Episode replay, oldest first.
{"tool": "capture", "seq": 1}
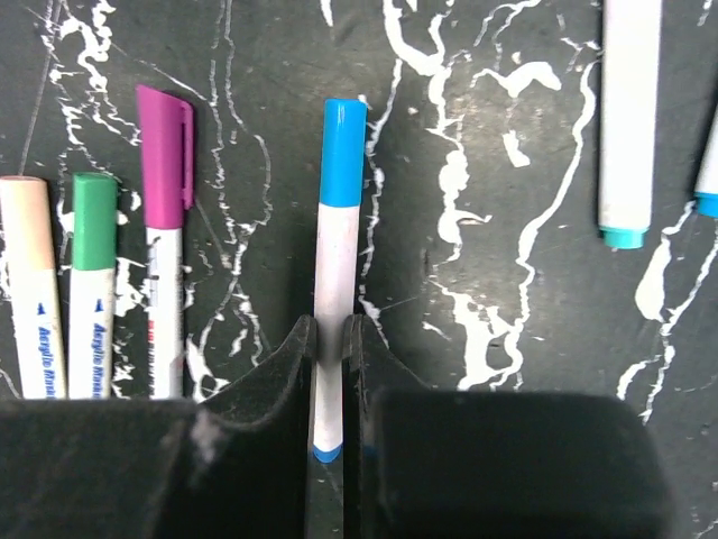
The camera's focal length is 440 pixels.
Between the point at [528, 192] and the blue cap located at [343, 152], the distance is 5.9 cm.
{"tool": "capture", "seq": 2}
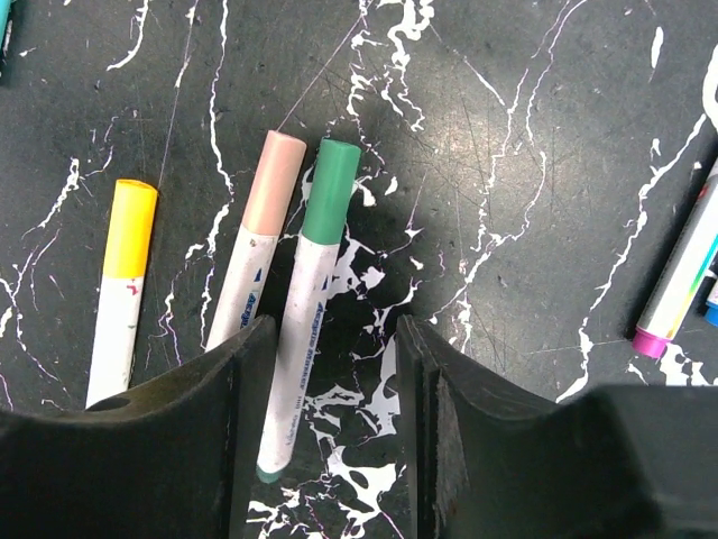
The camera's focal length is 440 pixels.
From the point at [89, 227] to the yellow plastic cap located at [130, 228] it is 2.1 cm.
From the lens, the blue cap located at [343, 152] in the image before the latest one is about 12.5 cm away.
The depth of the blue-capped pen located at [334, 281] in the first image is 13.7 cm.
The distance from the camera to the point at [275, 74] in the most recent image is 13.2 cm.
